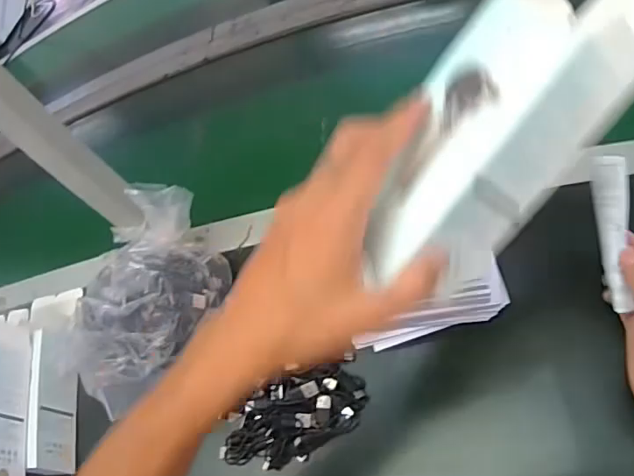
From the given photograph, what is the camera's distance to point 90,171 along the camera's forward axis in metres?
0.459

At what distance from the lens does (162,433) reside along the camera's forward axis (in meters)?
0.267

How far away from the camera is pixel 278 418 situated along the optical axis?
451 mm

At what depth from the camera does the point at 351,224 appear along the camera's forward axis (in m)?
0.254

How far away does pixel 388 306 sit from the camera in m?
0.247

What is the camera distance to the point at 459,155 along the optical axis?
0.250 meters
